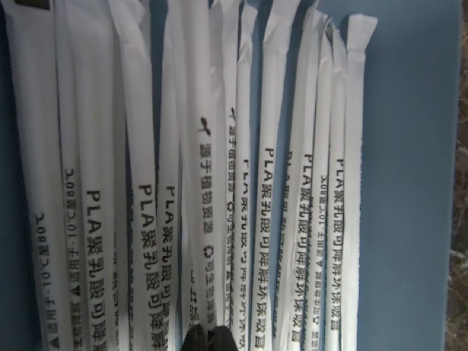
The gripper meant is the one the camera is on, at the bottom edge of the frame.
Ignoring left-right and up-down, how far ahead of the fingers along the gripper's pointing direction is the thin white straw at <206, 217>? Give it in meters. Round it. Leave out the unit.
0.02

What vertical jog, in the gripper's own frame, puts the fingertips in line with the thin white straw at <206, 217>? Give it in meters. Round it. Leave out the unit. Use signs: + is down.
-0.04

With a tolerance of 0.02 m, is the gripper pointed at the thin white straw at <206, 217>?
no

